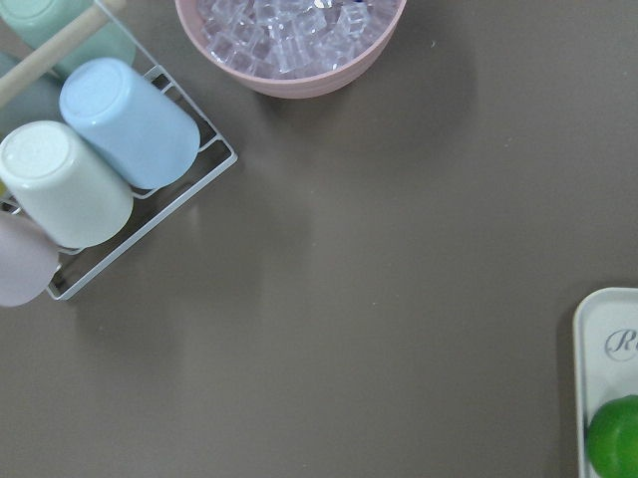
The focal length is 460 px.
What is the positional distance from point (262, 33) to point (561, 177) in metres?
0.300

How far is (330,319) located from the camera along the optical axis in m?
0.428

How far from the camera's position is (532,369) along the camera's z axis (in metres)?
0.402

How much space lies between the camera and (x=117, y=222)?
371 millimetres

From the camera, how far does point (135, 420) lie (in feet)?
1.419

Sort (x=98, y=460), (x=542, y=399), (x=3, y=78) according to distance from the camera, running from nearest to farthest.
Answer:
(x=3, y=78) → (x=542, y=399) → (x=98, y=460)

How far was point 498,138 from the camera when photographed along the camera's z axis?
1.434ft

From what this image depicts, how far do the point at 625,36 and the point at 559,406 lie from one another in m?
0.351

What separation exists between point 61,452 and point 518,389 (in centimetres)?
42.3

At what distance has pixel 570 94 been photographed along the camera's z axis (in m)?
0.436

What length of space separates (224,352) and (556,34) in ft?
1.444

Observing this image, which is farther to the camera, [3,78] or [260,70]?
[260,70]

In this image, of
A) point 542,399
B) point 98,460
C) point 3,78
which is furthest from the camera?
point 98,460

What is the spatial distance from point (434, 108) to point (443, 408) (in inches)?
10.98

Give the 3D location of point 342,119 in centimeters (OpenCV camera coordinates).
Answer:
(2.3, -12.1, 45.7)

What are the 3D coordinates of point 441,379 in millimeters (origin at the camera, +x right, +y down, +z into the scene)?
(107, 122, 409)

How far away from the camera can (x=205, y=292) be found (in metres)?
0.444

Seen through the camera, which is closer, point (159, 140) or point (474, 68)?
point (159, 140)

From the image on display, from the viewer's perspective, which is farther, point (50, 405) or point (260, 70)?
point (50, 405)

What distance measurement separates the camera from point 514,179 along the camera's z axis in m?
0.430

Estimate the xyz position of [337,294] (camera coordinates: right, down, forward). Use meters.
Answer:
(0.017, 0.049, 0.431)

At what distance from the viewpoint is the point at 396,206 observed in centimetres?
43.7

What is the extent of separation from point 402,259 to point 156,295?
238mm
